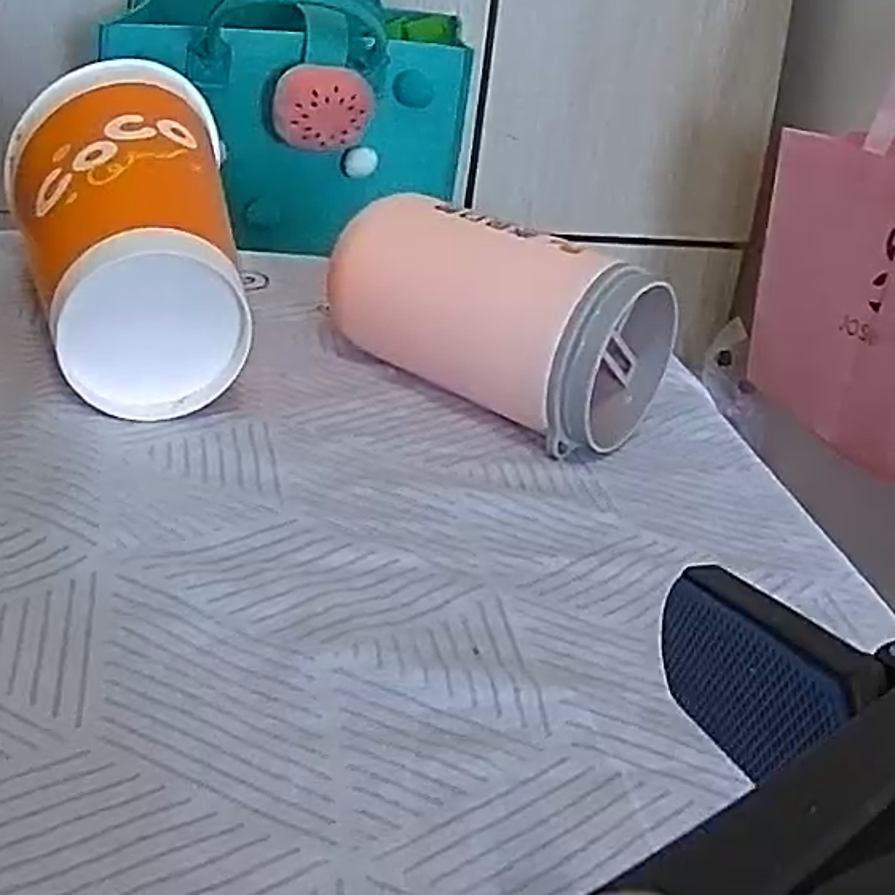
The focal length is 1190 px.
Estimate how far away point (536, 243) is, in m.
0.375
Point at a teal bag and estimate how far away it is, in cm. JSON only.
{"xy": [337, 96], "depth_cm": 90.8}
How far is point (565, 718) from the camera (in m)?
0.244
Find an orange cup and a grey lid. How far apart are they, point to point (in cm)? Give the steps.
Orange cup: at (115, 190), depth ≈ 36.7 cm
Grey lid: at (621, 334), depth ≈ 36.2 cm
Gap across the image ≈ 16.5 cm
Depth gap = 36.7 − 36.2 = 0.5 cm
Total distance = √(gap across the image² + depth gap²) = √(16.5² + 0.5²) = 16.5 cm
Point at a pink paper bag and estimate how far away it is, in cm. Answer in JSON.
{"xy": [886, 327], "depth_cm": 90.6}
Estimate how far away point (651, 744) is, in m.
0.237
